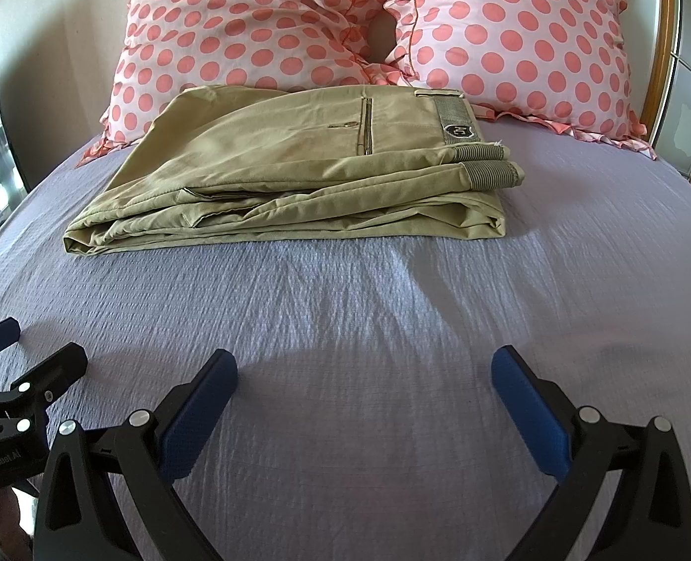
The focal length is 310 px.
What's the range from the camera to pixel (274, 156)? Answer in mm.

190 mm.

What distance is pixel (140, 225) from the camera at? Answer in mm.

154 mm.

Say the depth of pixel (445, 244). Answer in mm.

160 mm.

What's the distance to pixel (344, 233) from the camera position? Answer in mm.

163 mm.

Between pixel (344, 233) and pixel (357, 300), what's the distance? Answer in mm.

42 mm.

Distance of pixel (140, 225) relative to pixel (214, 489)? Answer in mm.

149 mm.

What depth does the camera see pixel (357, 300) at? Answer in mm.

139 mm.

